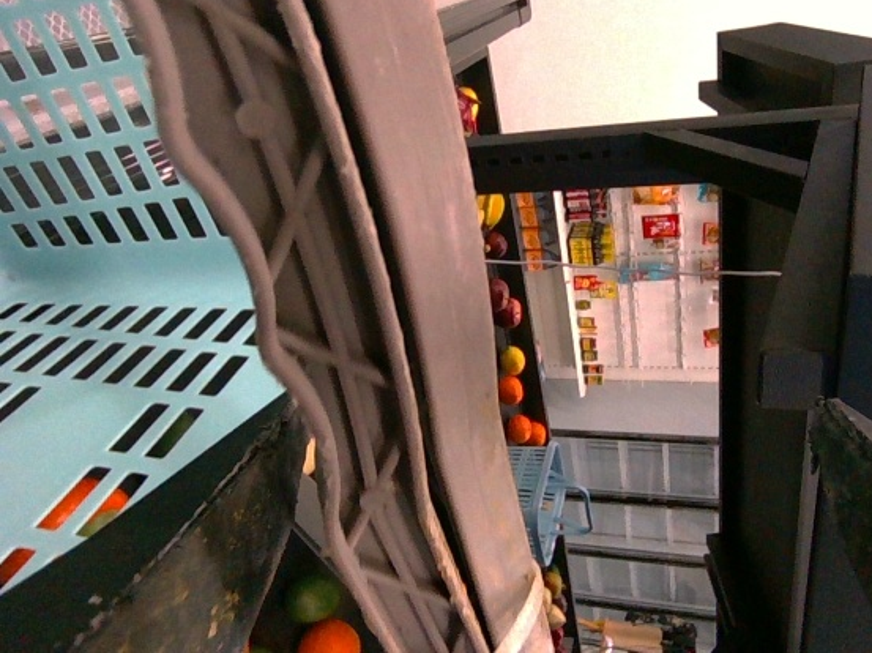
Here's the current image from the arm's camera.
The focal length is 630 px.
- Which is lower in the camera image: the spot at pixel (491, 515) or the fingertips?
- The spot at pixel (491, 515).
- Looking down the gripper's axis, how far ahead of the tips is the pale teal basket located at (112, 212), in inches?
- 7.6 inches.
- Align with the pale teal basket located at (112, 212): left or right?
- Left.
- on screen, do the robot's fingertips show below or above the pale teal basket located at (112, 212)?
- Below.
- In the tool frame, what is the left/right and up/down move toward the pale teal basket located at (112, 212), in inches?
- 7.6 inches left; 2.0 inches down.
